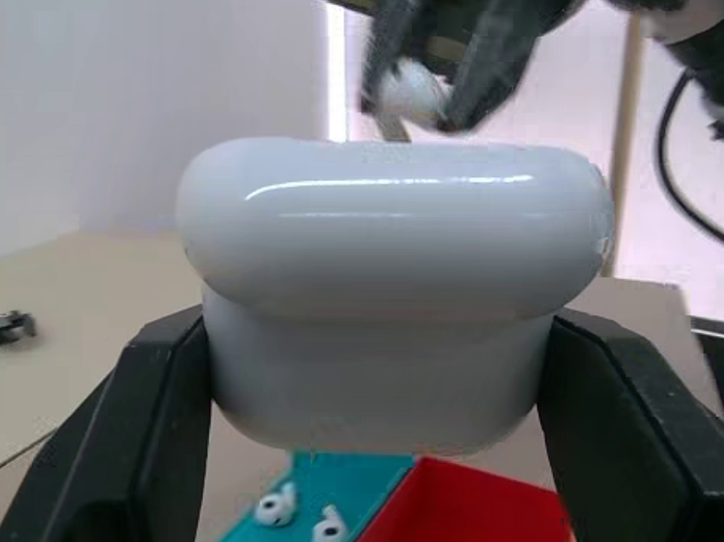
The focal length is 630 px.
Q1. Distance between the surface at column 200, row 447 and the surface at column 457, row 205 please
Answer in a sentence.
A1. Measured in 3D, the distance from the surface at column 200, row 447 to the surface at column 457, row 205 is 0.049m.

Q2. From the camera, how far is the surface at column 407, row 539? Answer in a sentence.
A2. From the lens, the surface at column 407, row 539 is about 0.278m away.

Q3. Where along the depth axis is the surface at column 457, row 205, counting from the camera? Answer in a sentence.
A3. Relative to the camera, the surface at column 457, row 205 sits at a depth of 0.074m.

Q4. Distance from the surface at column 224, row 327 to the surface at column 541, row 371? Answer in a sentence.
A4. The real-world distance between the surface at column 541, row 371 and the surface at column 224, row 327 is approximately 0.047m.

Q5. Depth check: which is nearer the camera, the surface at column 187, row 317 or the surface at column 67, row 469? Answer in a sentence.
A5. When the surface at column 187, row 317 and the surface at column 67, row 469 are compared by distance to the camera, the closer is the surface at column 67, row 469.

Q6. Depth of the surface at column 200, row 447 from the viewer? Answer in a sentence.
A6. From the lens, the surface at column 200, row 447 is about 0.086m away.

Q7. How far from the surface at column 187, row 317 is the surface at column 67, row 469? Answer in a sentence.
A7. Measured point to point, the surface at column 67, row 469 and the surface at column 187, row 317 are 0.034m apart.

